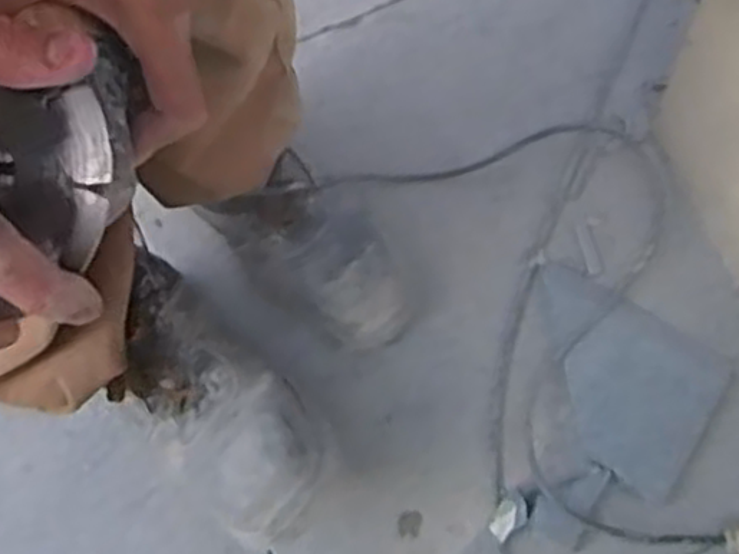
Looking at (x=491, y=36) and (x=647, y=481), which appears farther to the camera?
(x=491, y=36)

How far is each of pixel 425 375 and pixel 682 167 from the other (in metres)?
0.30

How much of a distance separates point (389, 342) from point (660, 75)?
0.37m

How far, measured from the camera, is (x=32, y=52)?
31.7cm

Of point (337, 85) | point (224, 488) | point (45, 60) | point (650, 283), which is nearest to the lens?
point (45, 60)

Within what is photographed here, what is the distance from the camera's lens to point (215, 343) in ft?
2.42

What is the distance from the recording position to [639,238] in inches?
33.25

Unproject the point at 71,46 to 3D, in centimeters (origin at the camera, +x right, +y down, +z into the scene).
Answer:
(-9.8, -7.6, 32.1)

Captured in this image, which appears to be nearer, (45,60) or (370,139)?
(45,60)

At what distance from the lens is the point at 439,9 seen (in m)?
0.98

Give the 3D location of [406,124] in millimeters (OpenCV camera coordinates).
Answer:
(37, -149, 927)

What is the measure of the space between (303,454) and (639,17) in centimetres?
56.3

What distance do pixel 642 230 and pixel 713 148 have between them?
0.349 feet

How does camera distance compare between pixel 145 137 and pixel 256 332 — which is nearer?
pixel 145 137

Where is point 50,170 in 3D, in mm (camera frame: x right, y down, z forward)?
(-112, -38, 346)

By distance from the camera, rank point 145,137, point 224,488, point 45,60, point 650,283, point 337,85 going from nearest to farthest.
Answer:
point 45,60
point 145,137
point 224,488
point 650,283
point 337,85

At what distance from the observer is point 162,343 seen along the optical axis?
707 millimetres

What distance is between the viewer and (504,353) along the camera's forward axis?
32.50 inches

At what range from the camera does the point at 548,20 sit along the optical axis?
96.1 cm

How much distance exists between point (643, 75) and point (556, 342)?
28.6 cm

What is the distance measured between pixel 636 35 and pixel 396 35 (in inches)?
9.54

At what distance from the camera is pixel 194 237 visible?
2.907 feet

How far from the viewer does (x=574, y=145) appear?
0.89 metres
